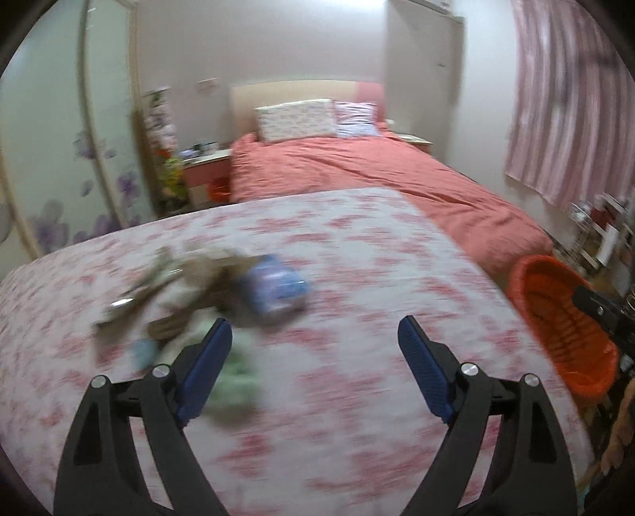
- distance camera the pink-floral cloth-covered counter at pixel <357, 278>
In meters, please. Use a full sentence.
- The depth of the pink-floral cloth-covered counter at pixel <357, 278> is 0.266 m.
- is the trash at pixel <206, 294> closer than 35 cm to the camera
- Yep.
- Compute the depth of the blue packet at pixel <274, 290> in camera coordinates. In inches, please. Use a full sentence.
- The blue packet at pixel <274, 290> appears at a camera distance of 8.8 in.
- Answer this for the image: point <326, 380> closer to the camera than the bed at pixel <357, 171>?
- Yep.
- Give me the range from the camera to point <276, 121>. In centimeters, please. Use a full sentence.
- Seen from the camera, point <276, 121> lies at a depth of 177.6 cm.
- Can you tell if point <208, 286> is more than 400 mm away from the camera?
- Nope.
